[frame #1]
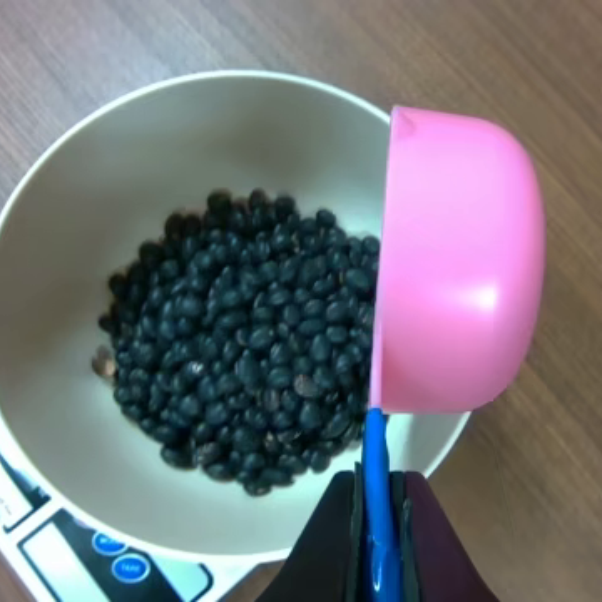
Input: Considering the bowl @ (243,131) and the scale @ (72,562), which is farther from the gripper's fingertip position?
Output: The scale
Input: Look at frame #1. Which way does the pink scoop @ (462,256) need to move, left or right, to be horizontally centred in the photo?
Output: Left
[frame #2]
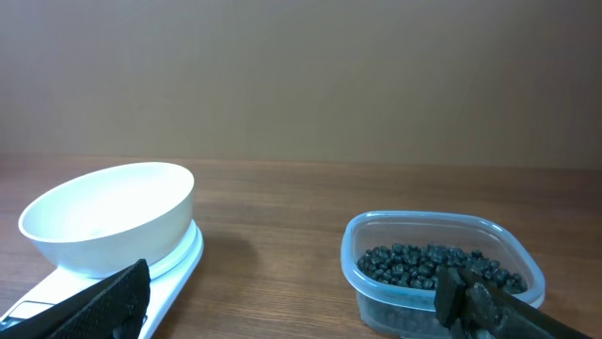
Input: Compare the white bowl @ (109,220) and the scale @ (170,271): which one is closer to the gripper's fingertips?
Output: The scale
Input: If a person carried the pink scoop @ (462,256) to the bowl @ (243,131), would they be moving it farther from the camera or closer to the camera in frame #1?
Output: Farther
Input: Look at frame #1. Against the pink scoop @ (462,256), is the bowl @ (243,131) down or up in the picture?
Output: Up
